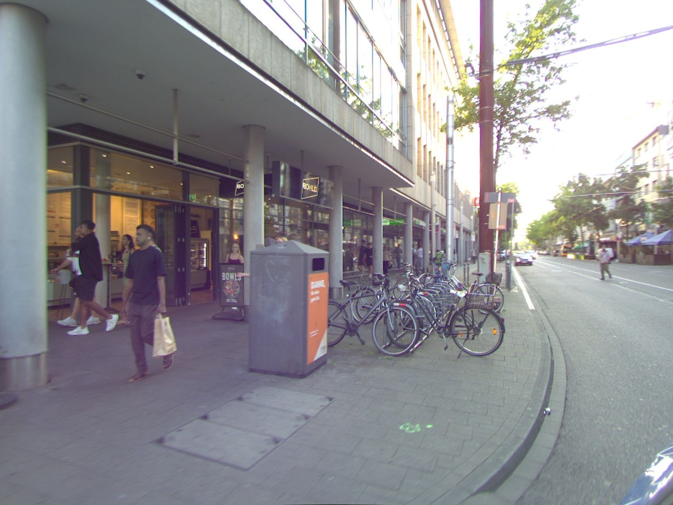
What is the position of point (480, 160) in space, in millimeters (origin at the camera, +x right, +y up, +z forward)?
(5153, 3142, 14874)

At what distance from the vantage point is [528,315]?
9677 mm

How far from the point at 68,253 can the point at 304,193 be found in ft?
16.3

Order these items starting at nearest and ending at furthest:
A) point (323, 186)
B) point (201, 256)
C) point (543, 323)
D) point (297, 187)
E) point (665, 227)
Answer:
1. point (543, 323)
2. point (297, 187)
3. point (323, 186)
4. point (201, 256)
5. point (665, 227)

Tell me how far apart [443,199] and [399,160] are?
17.5 m

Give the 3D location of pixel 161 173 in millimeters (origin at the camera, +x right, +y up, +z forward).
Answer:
(-5765, 2508, 13715)

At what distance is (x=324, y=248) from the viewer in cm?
534

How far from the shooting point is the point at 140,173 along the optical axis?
13.5m

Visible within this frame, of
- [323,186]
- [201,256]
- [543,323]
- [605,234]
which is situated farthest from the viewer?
[605,234]

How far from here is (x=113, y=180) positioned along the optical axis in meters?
12.3

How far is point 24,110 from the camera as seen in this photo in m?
4.26

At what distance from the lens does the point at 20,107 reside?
4231 mm

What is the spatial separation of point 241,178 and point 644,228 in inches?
2395

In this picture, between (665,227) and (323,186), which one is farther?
(665,227)

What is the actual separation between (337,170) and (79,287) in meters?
7.40

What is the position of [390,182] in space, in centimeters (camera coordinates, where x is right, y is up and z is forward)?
(206, 255, 1577)

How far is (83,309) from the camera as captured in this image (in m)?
7.14

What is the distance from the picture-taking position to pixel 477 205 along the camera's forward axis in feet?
49.4

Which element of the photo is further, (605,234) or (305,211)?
(605,234)

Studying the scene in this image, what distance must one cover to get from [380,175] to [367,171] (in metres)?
0.92

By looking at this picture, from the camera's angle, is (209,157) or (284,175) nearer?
(284,175)

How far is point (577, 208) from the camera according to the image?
6935 centimetres

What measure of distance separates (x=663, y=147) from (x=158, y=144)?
6434 cm
